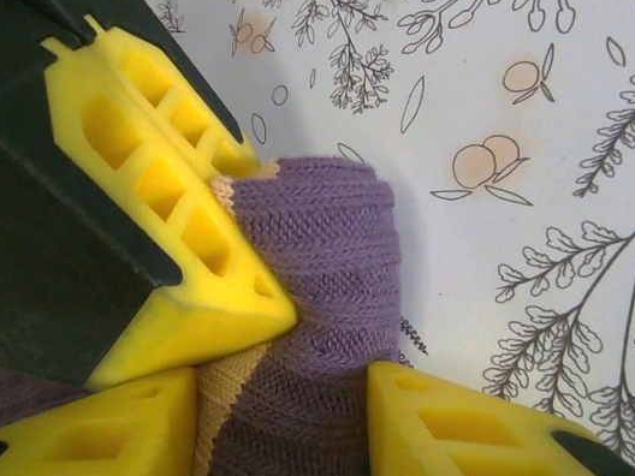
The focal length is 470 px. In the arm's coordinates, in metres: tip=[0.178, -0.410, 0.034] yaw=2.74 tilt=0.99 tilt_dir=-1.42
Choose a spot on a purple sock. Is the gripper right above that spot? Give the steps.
Purple sock: at (327, 239)
Where the gripper would land: (277, 387)
Error right in the picture ≈ 0.019 m
Error up in the picture ≈ 0.025 m
Picture right, in the arm's axes = (cos(yaw), sin(yaw)) = (cos(2.74), sin(2.74)) = (-0.920, 0.391)
Picture up, in the arm's axes = (-sin(yaw), cos(yaw)) = (-0.391, -0.920)
Move = error right × picture right + error up × picture up = 0.019 × (-0.920, 0.391) + 0.025 × (-0.391, -0.920) = (-0.027, -0.016) m
Target = tip + move = (0.178, -0.410) + (-0.027, -0.016) = (0.151, -0.426) m
Distance to move = √((-0.027)² + (-0.016)²) = 0.031 m
Lined up (within 0.02 m)? 0.031 ≥ 0.02, so no
